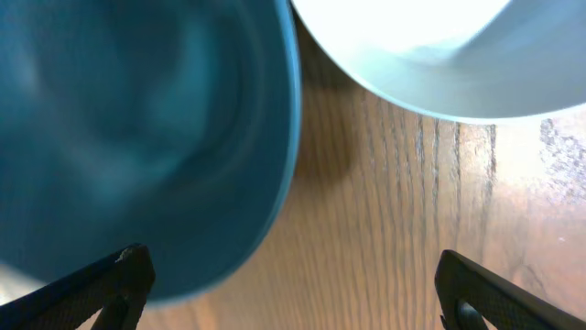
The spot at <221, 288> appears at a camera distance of 7.6in.
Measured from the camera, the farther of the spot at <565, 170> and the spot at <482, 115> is the spot at <565, 170>.
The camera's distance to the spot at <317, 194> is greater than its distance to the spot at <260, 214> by 2.3in.
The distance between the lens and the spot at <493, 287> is 2.7in.
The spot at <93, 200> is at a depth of 6.1in.
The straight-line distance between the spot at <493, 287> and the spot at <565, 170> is 3.7in.
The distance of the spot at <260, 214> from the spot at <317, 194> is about 2.4in.
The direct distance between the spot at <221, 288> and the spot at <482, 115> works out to 7.0in.
